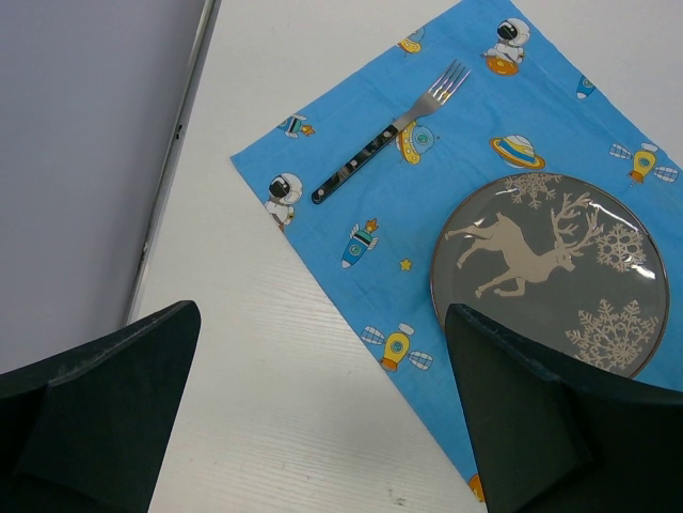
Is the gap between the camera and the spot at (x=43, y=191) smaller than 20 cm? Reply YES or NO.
NO
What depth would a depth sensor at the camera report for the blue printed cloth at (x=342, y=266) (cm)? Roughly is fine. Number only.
41
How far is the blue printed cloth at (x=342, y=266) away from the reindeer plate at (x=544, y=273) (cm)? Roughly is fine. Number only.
19
